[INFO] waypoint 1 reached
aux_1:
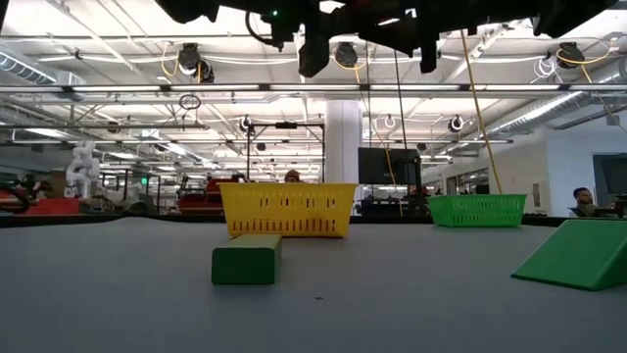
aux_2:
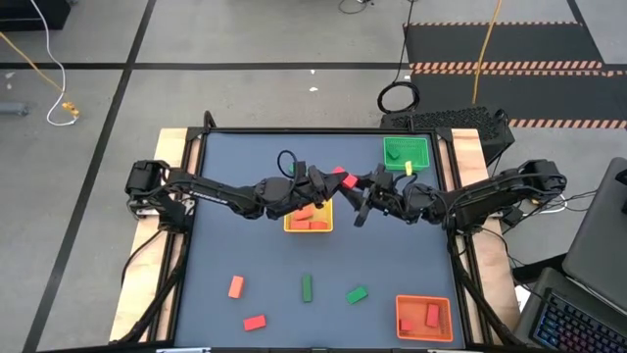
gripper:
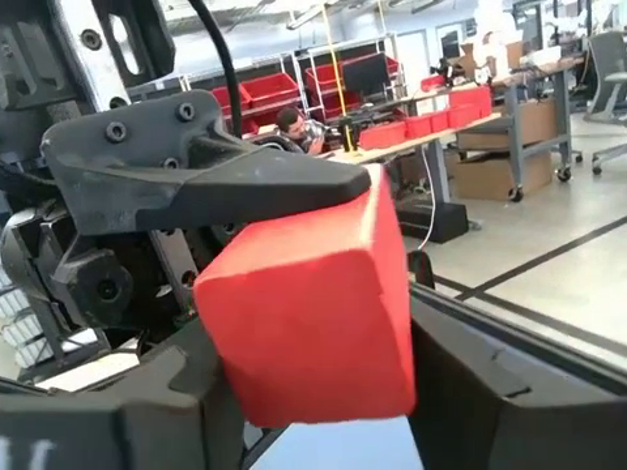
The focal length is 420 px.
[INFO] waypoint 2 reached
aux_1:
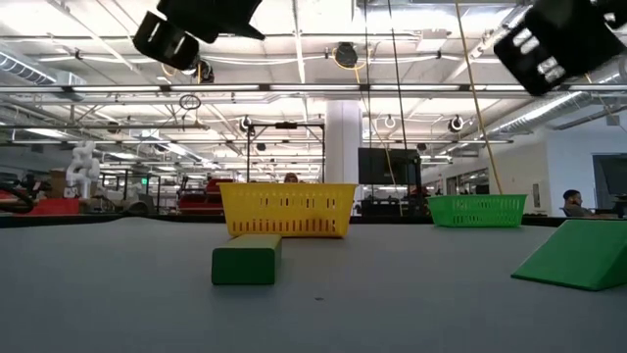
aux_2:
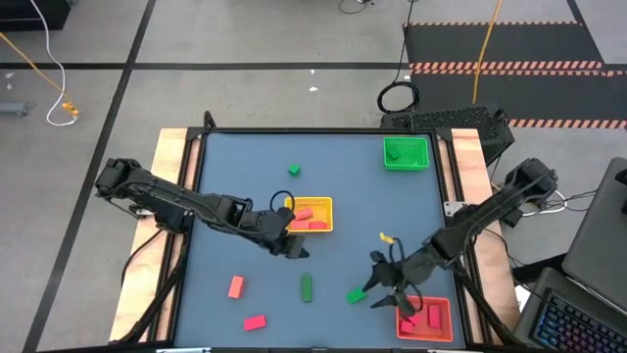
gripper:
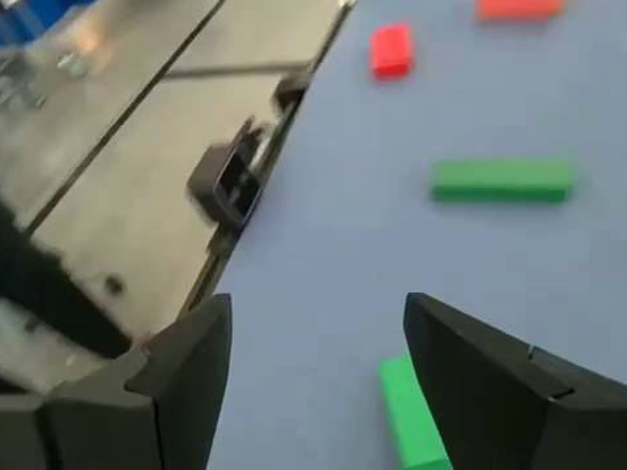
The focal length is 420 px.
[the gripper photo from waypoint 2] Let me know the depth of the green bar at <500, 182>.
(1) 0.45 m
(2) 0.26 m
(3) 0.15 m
(2) 0.26 m
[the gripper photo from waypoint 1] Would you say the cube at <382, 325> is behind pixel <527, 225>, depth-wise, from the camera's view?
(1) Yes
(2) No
(2) No
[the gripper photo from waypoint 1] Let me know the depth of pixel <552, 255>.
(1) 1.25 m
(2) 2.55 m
(2) 2.55 m
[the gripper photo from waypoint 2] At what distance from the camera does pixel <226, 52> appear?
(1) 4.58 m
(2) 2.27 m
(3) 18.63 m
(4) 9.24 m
(2) 2.27 m
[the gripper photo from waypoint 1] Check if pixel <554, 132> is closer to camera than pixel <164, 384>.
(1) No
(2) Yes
(1) No
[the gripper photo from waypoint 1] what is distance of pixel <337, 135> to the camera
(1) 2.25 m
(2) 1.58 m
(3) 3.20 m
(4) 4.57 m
(3) 3.20 m
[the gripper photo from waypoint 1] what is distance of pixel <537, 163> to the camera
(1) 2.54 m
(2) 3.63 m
(2) 3.63 m
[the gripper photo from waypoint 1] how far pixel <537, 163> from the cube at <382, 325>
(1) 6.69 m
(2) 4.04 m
(2) 4.04 m
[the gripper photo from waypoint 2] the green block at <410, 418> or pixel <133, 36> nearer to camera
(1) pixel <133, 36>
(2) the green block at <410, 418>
(2) the green block at <410, 418>
